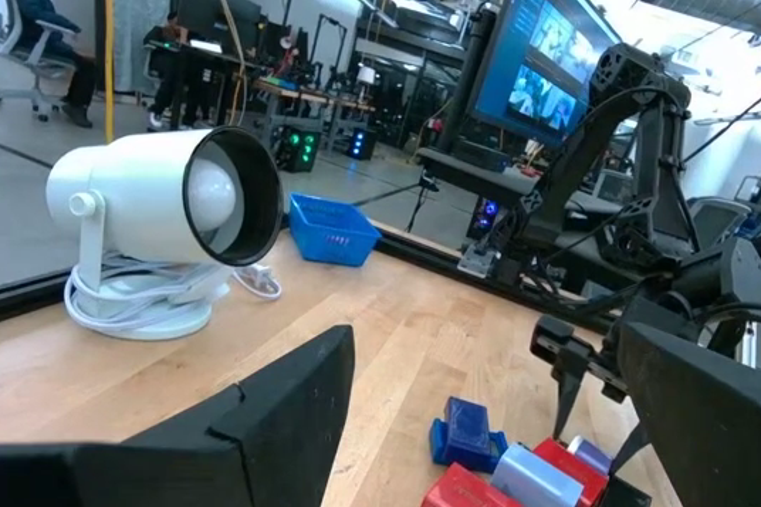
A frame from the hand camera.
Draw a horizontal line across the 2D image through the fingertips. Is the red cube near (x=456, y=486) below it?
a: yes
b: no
a
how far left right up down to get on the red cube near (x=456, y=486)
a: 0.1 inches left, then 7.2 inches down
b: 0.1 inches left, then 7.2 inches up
a
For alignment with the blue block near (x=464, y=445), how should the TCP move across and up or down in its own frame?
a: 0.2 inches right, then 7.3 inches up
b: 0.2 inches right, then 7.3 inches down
b
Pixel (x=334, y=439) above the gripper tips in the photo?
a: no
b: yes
a
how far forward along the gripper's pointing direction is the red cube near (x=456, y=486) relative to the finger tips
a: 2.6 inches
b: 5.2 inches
b
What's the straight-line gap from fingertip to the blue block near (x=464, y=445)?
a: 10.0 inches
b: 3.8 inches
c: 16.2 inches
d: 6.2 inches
a
